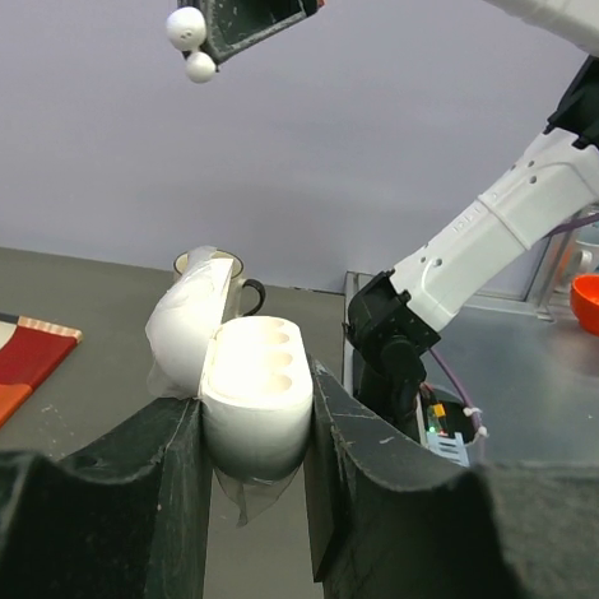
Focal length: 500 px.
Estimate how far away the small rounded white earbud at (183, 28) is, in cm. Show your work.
Physical size ≈ 1.6 cm
Edge pixels: (166, 28), (205, 28)
Size in the image = 205 − 166 = 39 px
Depth = focal length × physical size / size in the image = 500 × 1.6 / 39 = 20.5 cm
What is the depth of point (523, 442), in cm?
53.1
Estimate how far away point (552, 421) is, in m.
0.56
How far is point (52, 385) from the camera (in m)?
0.56
